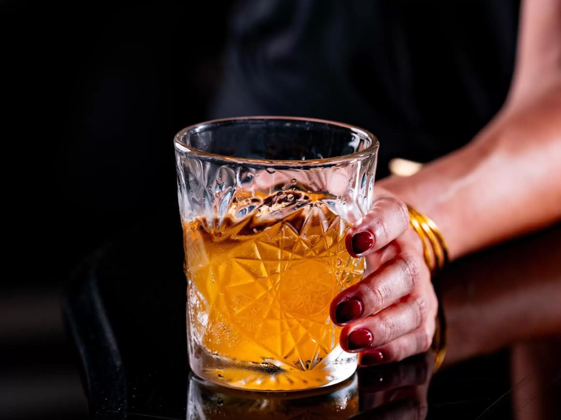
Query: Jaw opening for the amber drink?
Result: 7.5 cm
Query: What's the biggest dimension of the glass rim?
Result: 8.4 cm
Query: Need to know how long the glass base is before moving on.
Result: 6.9 cm
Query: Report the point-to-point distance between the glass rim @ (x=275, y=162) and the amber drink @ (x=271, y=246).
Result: 4.0 cm
